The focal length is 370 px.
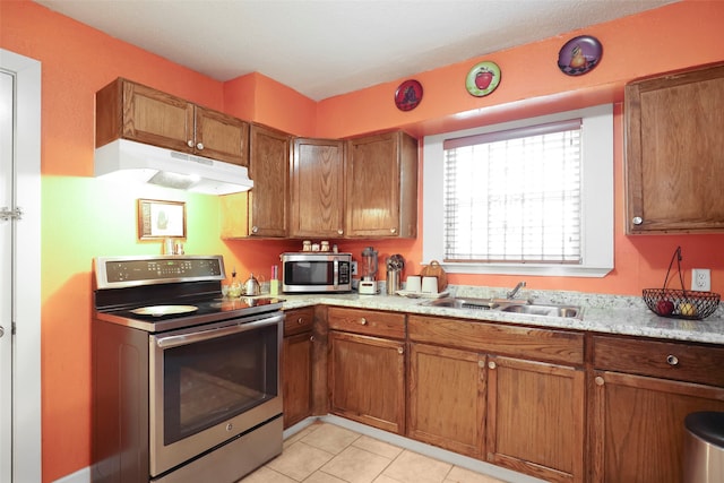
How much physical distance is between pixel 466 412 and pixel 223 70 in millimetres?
2770

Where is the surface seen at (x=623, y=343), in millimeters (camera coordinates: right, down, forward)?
(1205, 468, 1702)

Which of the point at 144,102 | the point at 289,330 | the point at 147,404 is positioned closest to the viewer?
the point at 147,404

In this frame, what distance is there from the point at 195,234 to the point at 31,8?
4.66ft

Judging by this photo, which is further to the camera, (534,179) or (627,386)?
(534,179)

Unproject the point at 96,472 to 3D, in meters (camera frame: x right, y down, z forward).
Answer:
(-1.40, 1.22, 1.96)

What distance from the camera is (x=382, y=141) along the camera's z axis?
284 centimetres

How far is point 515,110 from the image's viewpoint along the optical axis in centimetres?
239

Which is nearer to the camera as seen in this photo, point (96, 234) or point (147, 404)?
point (147, 404)

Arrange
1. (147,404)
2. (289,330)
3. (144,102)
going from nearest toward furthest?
(147,404) < (144,102) < (289,330)

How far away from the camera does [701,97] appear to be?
181 cm

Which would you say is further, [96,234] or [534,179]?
[534,179]

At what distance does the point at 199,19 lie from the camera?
2.05 metres

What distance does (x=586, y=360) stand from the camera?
5.88 ft

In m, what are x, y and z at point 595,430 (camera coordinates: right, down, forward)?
(1.12, 0.90, 1.77)

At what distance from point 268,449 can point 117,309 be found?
1.17 metres

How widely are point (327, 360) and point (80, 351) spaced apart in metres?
1.44

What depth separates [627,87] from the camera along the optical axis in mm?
1984

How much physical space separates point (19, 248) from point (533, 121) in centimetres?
301

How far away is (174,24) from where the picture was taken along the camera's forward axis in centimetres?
209

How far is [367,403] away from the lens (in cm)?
248

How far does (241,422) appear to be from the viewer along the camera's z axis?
6.63ft

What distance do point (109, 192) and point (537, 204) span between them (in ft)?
8.75
